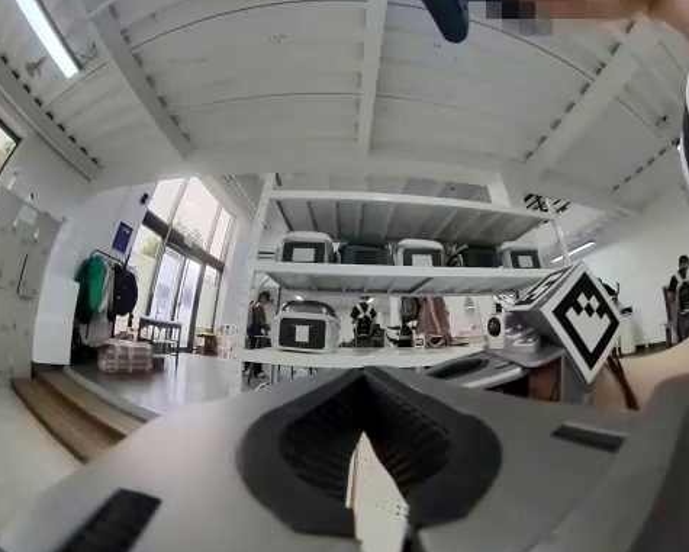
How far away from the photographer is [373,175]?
194.6 centimetres

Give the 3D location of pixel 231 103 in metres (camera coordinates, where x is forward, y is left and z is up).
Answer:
(1.443, 0.978, 1.450)

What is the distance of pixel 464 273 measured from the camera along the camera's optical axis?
1.011 metres

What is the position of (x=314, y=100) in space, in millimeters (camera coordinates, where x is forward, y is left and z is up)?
(1469, 257, 1414)

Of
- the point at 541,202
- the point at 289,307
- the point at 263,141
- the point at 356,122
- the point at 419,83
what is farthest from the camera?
the point at 541,202

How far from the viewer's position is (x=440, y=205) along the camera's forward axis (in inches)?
45.05

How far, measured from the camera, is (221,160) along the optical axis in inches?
74.37

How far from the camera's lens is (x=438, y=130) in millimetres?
1669

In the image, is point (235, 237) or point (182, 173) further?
point (235, 237)

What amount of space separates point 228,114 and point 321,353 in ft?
6.867

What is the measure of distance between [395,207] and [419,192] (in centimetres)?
443.5

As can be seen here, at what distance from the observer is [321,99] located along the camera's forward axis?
1.461 meters

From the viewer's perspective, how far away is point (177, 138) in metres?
1.636

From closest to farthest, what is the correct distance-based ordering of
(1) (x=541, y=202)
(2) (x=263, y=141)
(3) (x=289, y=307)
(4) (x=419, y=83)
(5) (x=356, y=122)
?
(3) (x=289, y=307)
(4) (x=419, y=83)
(5) (x=356, y=122)
(2) (x=263, y=141)
(1) (x=541, y=202)

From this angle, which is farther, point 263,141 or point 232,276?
point 232,276

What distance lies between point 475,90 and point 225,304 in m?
5.834

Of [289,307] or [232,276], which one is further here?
[232,276]

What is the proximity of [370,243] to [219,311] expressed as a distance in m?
5.038

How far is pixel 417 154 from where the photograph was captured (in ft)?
6.117

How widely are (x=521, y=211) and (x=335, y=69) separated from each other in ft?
5.321

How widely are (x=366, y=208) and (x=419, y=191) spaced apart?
4467mm

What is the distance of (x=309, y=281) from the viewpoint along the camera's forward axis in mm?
1265

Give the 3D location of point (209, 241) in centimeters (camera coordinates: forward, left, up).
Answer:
(491.5, 334.3, 81.5)
